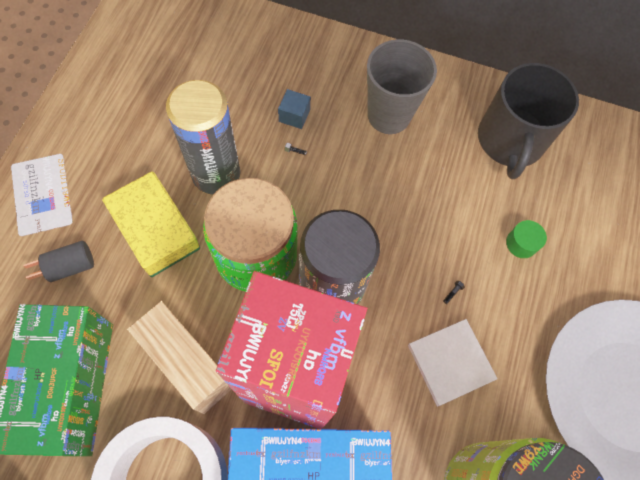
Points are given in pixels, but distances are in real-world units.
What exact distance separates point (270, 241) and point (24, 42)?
146.0 centimetres

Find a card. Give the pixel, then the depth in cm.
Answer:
(41, 195), 59.6 cm

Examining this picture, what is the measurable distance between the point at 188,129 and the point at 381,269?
0.238 metres

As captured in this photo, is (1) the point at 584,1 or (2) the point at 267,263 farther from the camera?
(1) the point at 584,1

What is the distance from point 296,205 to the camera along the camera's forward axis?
1.983 feet

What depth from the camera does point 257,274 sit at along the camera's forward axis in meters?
0.354

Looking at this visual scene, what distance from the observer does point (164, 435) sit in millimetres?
471

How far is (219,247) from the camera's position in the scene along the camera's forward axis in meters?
0.480

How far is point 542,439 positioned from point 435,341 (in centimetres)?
15.9

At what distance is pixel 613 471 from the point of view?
50.4 centimetres

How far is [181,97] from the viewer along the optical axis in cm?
49.0

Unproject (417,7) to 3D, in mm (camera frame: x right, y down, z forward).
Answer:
(142, -338, 820)

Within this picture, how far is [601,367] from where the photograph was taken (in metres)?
0.550

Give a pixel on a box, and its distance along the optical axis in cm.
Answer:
(291, 349), 33.8 cm

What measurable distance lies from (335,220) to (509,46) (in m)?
0.522

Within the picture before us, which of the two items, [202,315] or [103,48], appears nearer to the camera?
[202,315]

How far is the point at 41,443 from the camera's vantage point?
0.442 m

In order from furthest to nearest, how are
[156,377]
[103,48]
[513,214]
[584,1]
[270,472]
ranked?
[584,1]
[103,48]
[513,214]
[156,377]
[270,472]

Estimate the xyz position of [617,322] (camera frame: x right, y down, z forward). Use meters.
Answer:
(0.294, 0.082, 0.558)
